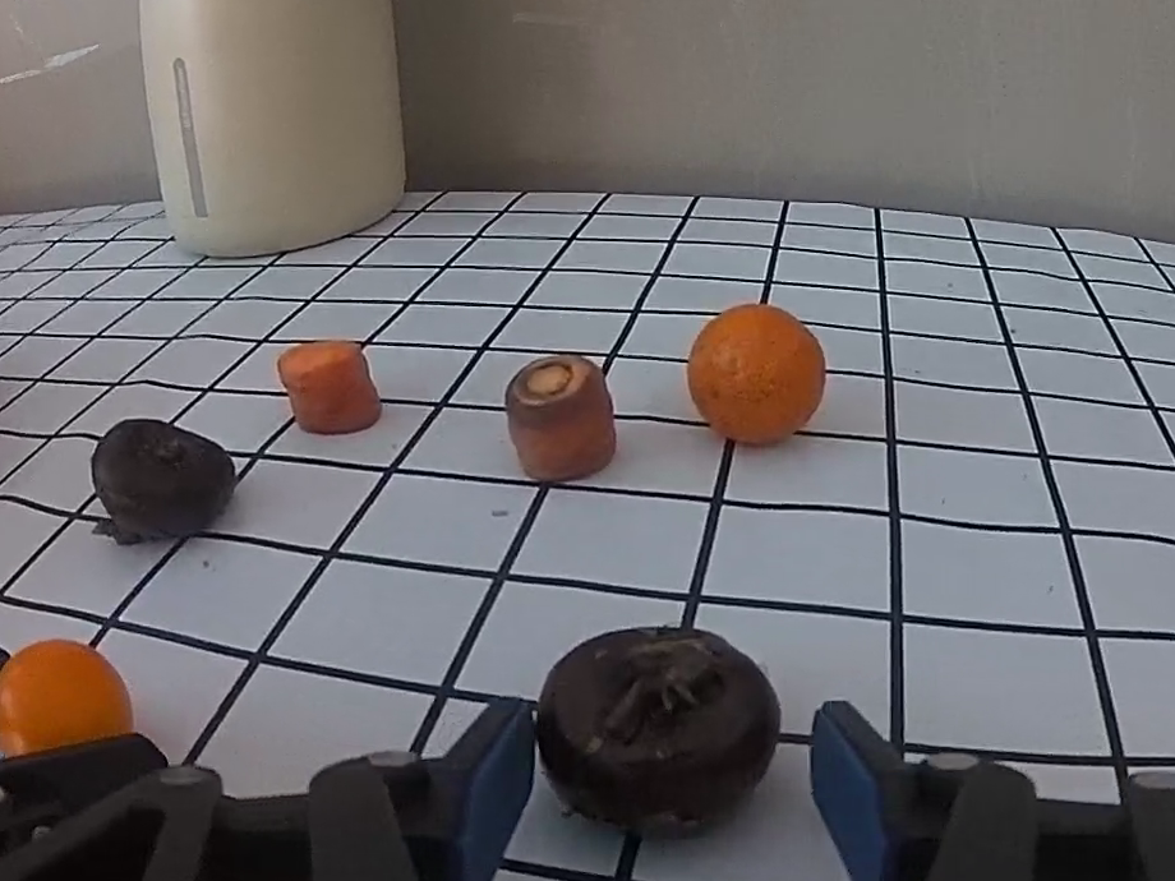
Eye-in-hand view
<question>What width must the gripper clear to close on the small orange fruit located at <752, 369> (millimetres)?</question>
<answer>about 39 mm</answer>
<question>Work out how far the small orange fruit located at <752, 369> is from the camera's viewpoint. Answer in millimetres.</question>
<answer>about 258 mm</answer>
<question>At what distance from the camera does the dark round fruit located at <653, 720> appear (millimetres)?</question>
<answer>about 139 mm</answer>
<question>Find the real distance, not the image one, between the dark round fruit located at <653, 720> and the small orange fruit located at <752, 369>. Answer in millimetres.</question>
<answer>about 138 mm</answer>
